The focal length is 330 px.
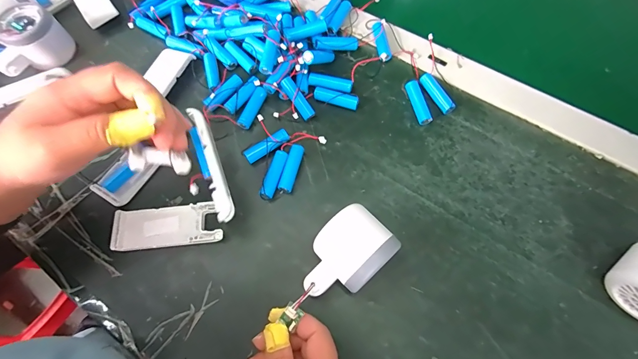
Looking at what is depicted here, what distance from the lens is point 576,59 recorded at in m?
0.544

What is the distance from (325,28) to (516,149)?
252 millimetres

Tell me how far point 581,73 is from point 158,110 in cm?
64.2

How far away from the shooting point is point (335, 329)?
0.295 m

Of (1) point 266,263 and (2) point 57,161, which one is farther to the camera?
(1) point 266,263

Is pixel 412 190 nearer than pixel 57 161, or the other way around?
pixel 57 161

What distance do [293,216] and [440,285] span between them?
152mm

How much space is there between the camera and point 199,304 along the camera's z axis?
30.4 cm

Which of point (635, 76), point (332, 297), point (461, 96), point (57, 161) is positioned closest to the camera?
point (57, 161)

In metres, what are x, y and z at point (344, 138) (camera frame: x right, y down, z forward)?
(0.028, -0.045, 0.362)

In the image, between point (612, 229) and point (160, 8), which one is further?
point (160, 8)

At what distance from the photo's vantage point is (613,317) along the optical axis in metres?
0.286

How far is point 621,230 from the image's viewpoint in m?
0.310

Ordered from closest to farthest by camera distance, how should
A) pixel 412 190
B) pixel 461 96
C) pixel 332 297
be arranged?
pixel 332 297, pixel 412 190, pixel 461 96

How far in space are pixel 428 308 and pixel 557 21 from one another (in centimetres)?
53.0

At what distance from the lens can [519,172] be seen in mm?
338

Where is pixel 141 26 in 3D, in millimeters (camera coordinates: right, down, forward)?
(-226, -195, 421)

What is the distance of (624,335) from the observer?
280mm

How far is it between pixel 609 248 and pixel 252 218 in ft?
1.110

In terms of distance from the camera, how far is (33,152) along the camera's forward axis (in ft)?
0.675

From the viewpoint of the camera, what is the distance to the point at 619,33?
0.504 meters

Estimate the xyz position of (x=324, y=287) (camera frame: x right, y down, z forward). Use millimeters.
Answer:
(4, 90, 276)

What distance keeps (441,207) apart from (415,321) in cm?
11.1
